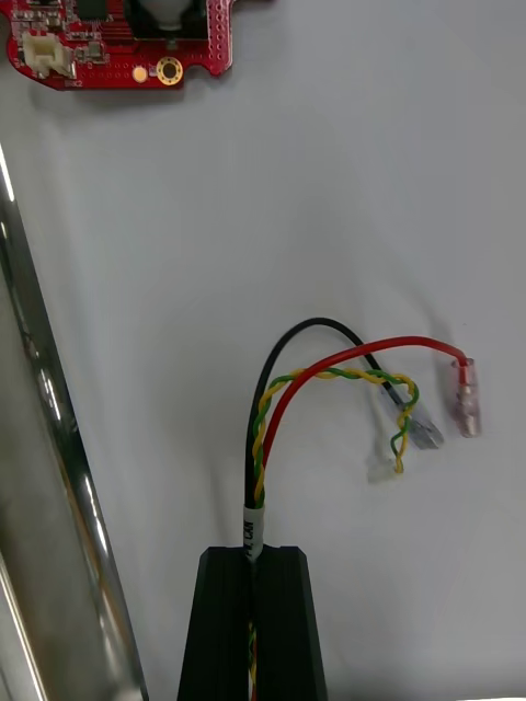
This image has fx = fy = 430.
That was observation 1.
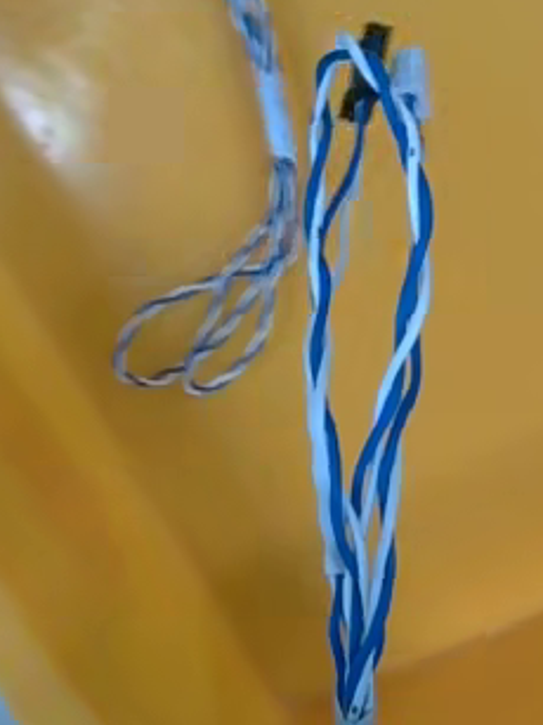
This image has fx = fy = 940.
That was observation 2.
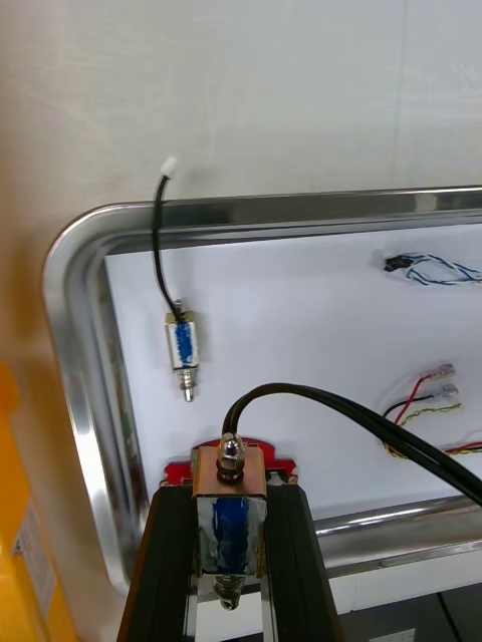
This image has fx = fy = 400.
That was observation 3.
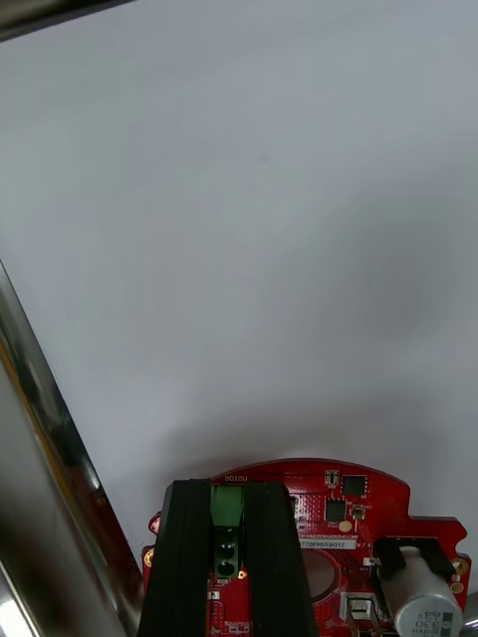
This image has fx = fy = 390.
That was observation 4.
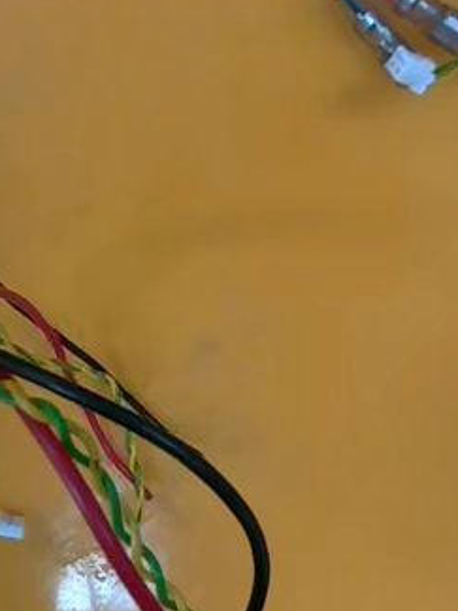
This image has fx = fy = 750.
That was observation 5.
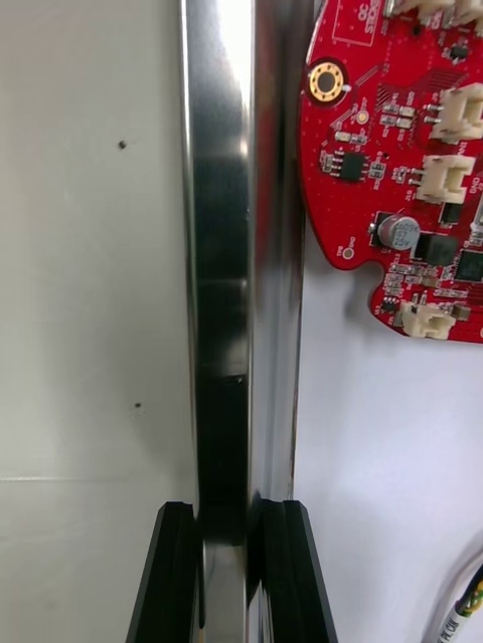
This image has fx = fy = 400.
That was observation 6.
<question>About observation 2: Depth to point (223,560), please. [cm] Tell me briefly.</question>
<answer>I'd say 26.6 cm.</answer>
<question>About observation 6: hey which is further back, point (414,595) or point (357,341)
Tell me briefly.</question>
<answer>The farther one is point (414,595).</answer>
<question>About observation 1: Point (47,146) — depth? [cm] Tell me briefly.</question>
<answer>11.1 cm.</answer>
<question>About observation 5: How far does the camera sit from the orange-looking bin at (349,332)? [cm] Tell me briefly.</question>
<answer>17.1 cm, roughly.</answer>
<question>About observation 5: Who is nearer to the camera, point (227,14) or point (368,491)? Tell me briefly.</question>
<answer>Point (227,14) is closer.</answer>
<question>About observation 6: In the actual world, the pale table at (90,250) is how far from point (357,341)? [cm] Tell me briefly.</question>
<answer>Straight line: 9.5 cm.</answer>
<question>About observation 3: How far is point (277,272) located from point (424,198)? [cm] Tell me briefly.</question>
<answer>Just about 7.9 cm.</answer>
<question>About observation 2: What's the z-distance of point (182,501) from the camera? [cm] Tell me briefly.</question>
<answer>Close to 26.1 cm.</answer>
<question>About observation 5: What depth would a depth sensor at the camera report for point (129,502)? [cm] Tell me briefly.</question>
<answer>The depth is 19.2 cm.</answer>
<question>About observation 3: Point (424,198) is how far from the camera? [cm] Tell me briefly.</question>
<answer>18.3 cm or so.</answer>
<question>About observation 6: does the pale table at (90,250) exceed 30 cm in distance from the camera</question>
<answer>nope</answer>
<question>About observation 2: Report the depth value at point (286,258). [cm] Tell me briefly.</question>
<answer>Its depth is about 22.8 cm.</answer>
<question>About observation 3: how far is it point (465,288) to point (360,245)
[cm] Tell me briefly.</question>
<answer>Looks like 7.7 cm.</answer>
